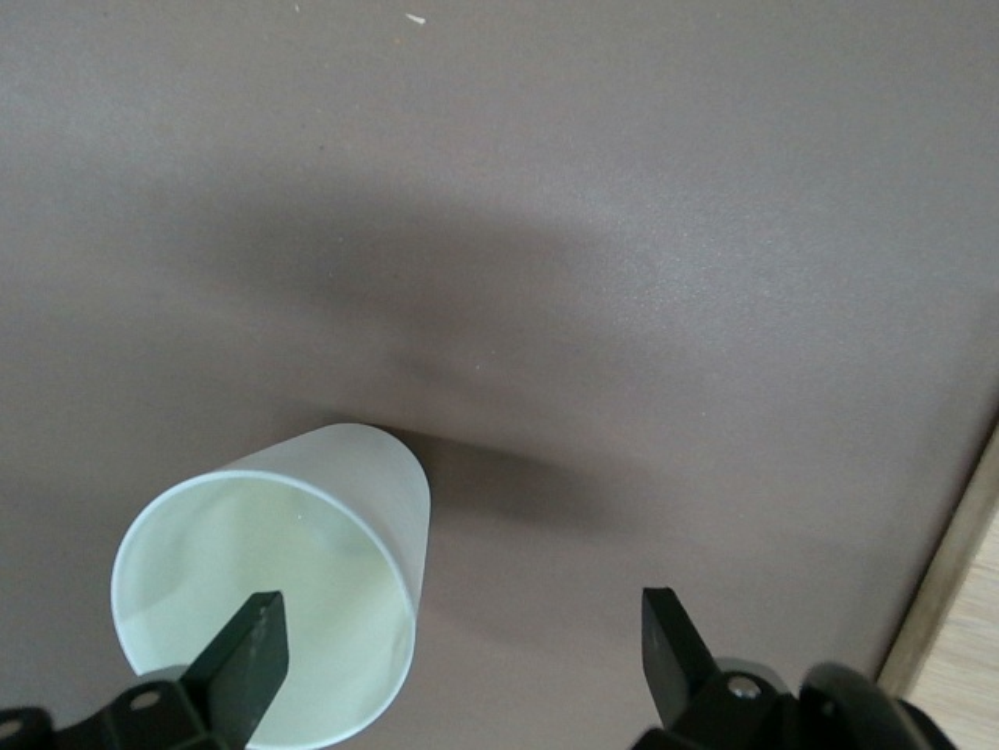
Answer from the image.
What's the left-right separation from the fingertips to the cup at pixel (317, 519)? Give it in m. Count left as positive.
+0.058
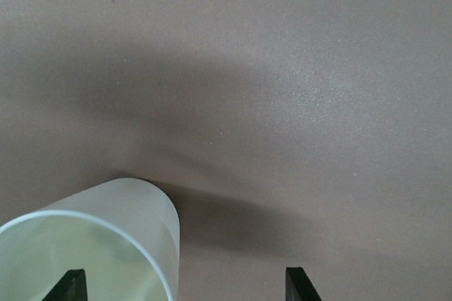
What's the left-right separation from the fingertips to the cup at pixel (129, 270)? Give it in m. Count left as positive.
+0.034
